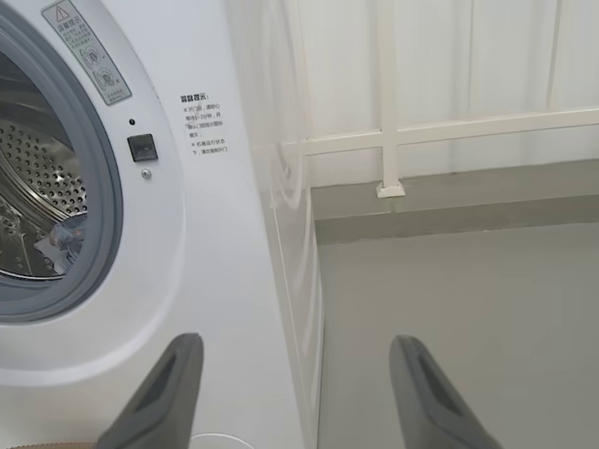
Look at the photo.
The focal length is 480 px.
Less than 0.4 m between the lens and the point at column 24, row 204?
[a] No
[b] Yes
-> a
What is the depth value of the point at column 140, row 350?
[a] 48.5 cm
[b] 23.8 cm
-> a
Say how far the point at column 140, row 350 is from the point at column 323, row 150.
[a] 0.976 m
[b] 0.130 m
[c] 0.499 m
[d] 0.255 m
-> a
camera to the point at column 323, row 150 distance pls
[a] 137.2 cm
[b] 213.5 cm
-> a
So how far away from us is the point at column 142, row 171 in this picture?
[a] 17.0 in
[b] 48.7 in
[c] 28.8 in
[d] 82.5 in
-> a
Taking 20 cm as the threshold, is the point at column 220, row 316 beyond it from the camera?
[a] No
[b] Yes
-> b
